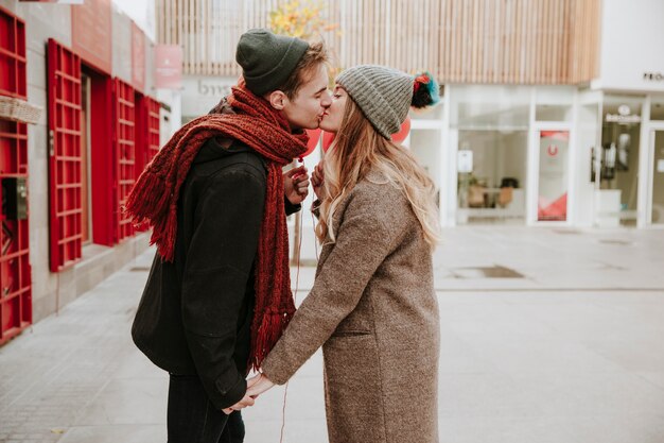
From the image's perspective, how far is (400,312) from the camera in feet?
6.40

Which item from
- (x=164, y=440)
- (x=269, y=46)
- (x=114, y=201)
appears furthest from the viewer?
(x=114, y=201)

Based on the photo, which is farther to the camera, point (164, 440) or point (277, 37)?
point (164, 440)

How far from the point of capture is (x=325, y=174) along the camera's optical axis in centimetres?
206

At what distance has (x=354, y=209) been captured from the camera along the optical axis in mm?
1891

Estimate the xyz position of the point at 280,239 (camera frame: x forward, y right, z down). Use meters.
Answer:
(1.94, -0.15, 0.05)

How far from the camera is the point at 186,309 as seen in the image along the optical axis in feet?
5.85

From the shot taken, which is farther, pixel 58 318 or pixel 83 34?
pixel 83 34

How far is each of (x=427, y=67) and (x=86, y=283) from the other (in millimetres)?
10617

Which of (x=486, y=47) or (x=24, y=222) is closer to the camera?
(x=24, y=222)

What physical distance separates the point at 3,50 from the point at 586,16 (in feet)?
46.2

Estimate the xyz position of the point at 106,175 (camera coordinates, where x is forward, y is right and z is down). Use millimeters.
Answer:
(9109, -3099, -627)

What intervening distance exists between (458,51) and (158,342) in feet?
49.9

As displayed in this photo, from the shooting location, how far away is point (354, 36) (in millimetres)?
15719

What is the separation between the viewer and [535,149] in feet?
54.1

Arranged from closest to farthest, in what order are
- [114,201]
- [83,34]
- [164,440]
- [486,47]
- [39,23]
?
[164,440] → [39,23] → [83,34] → [114,201] → [486,47]

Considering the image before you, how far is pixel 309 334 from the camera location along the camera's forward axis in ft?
6.22

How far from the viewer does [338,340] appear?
1971 mm

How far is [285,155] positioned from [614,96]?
15.9 m

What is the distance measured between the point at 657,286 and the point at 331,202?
25.4 ft

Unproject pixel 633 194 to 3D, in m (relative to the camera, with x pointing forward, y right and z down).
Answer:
(16.39, 7.46, -0.66)

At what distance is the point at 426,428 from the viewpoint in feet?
6.65

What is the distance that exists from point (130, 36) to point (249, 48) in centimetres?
932
